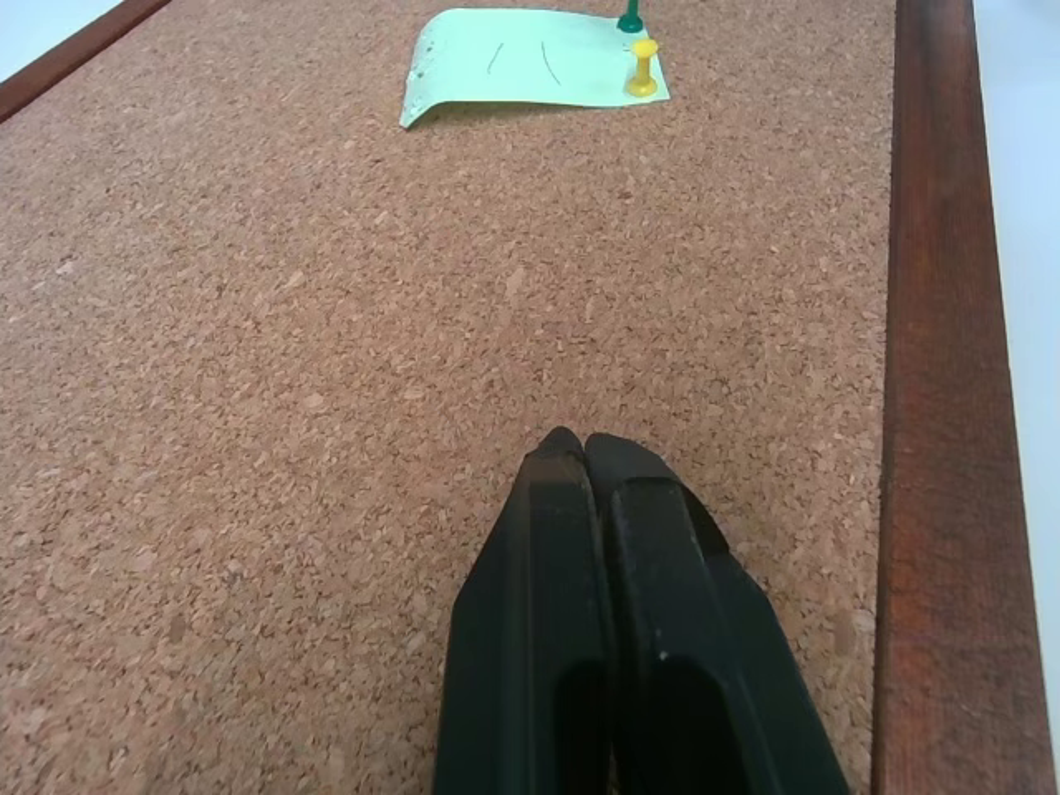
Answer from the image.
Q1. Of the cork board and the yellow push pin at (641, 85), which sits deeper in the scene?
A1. The yellow push pin

